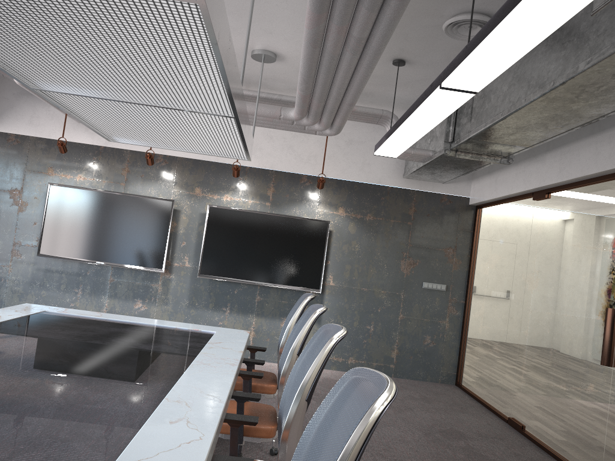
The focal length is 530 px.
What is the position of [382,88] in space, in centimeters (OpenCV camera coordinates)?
(81, -153, 574)

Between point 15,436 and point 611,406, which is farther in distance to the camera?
point 611,406

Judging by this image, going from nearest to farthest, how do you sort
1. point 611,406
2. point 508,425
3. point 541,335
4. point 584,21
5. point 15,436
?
point 15,436 → point 584,21 → point 611,406 → point 541,335 → point 508,425

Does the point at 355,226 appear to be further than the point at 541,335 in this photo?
Yes

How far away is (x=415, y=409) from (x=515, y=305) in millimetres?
1554

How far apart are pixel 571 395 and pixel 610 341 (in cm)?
72

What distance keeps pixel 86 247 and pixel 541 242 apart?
5.40m

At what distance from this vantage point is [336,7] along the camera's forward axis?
2.90 m

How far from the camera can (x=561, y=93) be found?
3354 mm

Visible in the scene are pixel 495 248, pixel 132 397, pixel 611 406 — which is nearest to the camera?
pixel 132 397

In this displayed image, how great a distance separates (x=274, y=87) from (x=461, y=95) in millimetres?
3603

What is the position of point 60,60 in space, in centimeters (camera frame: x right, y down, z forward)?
(-131, -91, 283)

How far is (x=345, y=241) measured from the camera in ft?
23.4

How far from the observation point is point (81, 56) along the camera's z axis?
8.92 ft

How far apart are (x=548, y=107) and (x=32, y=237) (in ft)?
20.4

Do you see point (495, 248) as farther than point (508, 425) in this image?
Yes

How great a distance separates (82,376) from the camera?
2.54 meters

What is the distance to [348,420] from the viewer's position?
49.9 inches

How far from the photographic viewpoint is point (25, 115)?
22.9ft

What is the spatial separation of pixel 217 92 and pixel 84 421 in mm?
1877

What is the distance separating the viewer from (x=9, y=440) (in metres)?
1.69

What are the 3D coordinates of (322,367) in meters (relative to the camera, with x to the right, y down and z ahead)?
(0.06, 0.55, 2.12)

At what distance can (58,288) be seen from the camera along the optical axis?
6910 mm
